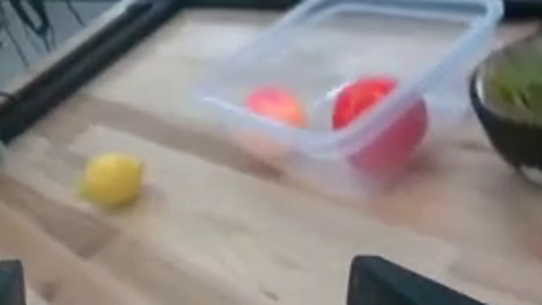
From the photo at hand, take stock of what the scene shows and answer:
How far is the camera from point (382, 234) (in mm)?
424

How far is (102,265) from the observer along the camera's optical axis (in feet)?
1.599

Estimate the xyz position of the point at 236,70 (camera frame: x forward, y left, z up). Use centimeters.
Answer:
(54.8, 3.0, 6.7)

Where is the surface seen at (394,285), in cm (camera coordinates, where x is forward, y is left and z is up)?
(9.6, -1.6, -1.8)

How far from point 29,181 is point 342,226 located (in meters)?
0.344

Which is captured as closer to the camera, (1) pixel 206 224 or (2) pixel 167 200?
(1) pixel 206 224

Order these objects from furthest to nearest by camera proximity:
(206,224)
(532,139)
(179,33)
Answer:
(179,33), (206,224), (532,139)

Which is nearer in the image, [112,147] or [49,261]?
[49,261]

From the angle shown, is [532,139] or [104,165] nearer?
[532,139]

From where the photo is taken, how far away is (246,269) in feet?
1.432

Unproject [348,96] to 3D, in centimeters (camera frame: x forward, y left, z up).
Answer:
(45.7, -4.8, 3.6)

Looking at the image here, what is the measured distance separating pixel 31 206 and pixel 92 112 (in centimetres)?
15.3

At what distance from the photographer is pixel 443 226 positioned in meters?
0.416

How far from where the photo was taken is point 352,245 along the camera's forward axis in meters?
0.425

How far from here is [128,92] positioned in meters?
0.721

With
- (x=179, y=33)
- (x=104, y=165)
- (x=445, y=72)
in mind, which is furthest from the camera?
(x=179, y=33)

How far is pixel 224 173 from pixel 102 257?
11.7 cm

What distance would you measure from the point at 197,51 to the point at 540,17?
33.8cm

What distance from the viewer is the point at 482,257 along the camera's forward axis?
1.276 ft

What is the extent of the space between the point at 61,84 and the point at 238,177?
1.159ft

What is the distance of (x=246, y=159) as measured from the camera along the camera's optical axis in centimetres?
53.7

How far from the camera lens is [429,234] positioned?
1.355 ft

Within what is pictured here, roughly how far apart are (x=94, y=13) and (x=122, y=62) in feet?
11.152
